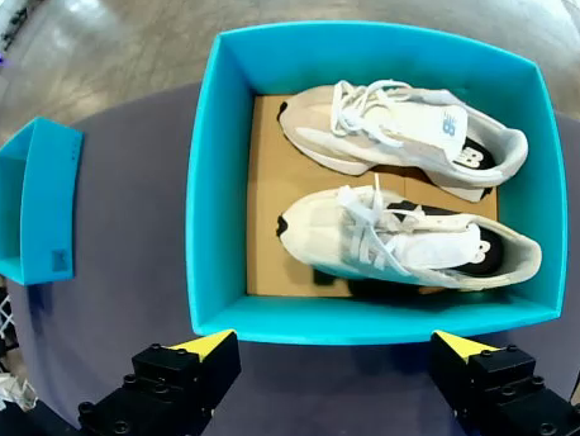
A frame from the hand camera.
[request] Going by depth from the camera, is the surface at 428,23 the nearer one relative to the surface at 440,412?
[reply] No.
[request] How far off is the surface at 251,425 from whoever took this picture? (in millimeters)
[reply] About 338 mm.
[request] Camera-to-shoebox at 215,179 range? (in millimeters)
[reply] 259 mm or so.
